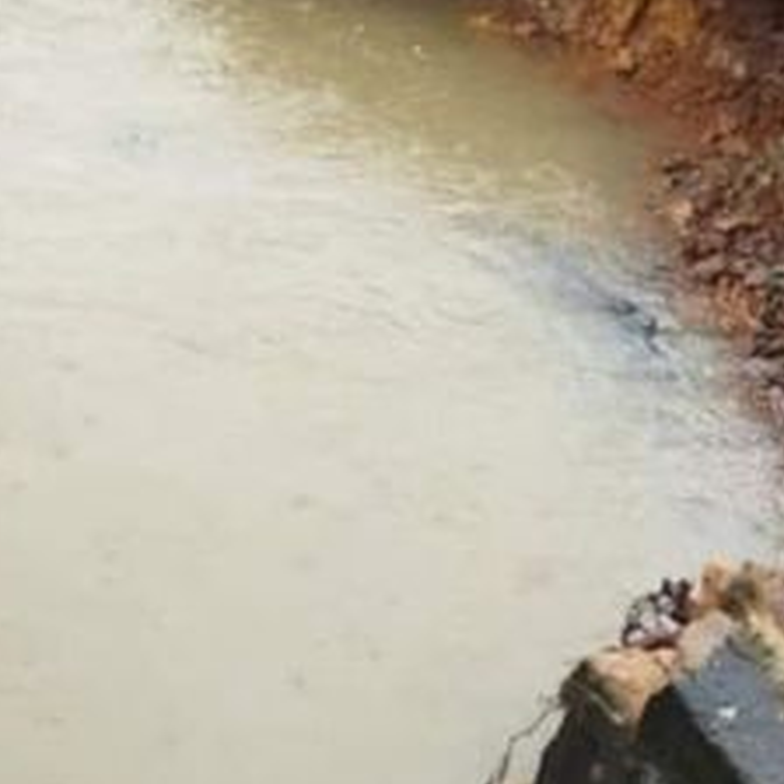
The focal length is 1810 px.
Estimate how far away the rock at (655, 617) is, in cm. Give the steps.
Edges: (623, 617), (690, 617)
Actual span ~ 13.9 cm
Apparent span = 690 - 623 = 67 px
Distance from the camera = focal length * actual span / apparent span = 1810 * 13.9 / 67 = 375.5 cm
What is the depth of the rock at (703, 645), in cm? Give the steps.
Edges: (679, 668), (730, 617)
Actual span ~ 13.3 cm
Apparent span = sqrt((730 - 679)**2 + (668 - 617)**2) = 72 px
Distance from the camera = focal length * actual span / apparent span = 1810 * 13.3 / 72 = 334.3 cm
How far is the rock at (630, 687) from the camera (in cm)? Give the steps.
Edges: (584, 662), (675, 662)
Actual span ~ 17.2 cm
Apparent span = 675 - 584 = 91 px
Distance from the camera = focal length * actual span / apparent span = 1810 * 17.2 / 91 = 342.1 cm
